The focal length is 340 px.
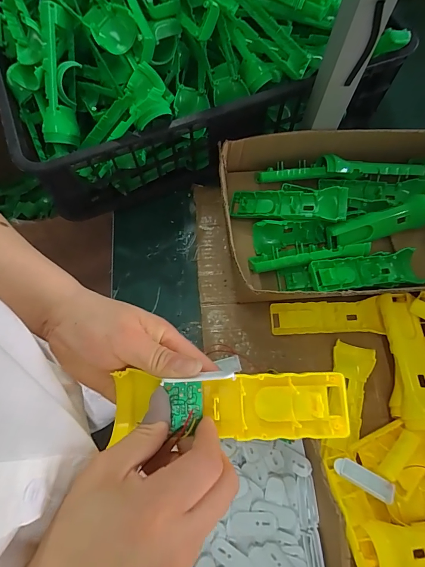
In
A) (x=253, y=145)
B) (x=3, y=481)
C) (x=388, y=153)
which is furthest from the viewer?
(x=388, y=153)

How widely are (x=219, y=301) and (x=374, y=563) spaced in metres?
0.320

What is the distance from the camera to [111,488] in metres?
0.186

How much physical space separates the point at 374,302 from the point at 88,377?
389 mm

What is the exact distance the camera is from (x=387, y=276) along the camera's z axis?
47.0 centimetres

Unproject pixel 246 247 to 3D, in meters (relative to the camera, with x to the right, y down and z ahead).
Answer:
(0.051, -0.057, 0.502)

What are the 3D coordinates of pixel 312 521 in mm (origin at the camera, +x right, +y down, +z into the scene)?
(112, 264, 398)

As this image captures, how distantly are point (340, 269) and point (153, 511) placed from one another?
0.369m

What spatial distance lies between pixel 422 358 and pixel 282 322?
0.174 metres

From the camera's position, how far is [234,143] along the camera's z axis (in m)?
0.477

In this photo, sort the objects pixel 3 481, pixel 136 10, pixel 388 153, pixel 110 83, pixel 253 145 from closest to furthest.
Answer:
pixel 3 481
pixel 136 10
pixel 110 83
pixel 253 145
pixel 388 153

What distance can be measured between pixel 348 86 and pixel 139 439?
0.459m

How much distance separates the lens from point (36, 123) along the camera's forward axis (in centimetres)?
46.8

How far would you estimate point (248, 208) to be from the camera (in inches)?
19.83

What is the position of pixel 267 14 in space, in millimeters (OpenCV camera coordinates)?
(75, -366, 431)

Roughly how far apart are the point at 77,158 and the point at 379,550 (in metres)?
0.529

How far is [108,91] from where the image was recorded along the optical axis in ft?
1.437

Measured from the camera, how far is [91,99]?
0.472 metres

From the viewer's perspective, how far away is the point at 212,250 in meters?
0.512

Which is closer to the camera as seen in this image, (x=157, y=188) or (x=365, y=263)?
(x=365, y=263)

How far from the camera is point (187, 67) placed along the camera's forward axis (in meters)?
0.483

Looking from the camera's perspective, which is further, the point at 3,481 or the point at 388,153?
the point at 388,153

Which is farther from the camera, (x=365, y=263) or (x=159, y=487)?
(x=365, y=263)
